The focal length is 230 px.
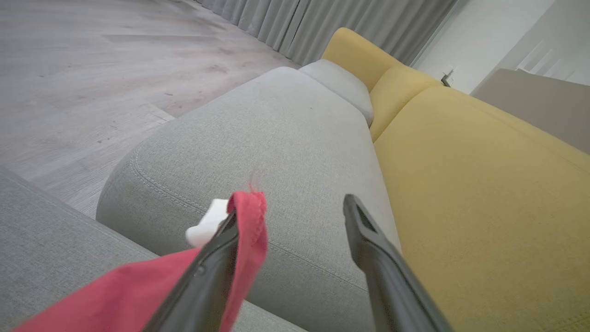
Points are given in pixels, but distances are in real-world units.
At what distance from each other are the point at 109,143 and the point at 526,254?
1.051 m

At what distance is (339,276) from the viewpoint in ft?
1.184

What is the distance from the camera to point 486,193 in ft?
1.406

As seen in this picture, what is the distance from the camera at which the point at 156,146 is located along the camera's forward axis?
1.168 feet

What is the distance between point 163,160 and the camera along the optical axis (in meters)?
0.341

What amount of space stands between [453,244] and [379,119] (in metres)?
1.093

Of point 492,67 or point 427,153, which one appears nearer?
point 427,153

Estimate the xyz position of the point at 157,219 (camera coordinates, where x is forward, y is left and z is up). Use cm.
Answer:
(32.1, 19.6, -5.0)

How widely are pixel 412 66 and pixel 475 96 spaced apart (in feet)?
5.587

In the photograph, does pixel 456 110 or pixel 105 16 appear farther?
pixel 105 16

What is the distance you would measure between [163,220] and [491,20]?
2192 mm

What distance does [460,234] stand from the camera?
428 mm

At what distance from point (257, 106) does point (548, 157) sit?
0.607 meters

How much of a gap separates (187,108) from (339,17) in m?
2.534

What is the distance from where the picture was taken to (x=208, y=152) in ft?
1.245

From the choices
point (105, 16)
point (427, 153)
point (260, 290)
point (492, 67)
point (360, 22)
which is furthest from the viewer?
point (360, 22)

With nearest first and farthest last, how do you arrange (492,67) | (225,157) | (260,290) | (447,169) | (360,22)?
1. (260,290)
2. (225,157)
3. (447,169)
4. (492,67)
5. (360,22)

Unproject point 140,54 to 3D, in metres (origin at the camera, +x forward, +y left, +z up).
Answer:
(1.223, 0.851, 0.717)

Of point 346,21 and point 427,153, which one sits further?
point 346,21

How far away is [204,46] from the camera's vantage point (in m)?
1.799

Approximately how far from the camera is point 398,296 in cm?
6.4

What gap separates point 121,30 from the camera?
1320mm

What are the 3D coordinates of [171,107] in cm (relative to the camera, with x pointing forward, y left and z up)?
(102.0, 55.9, 35.0)
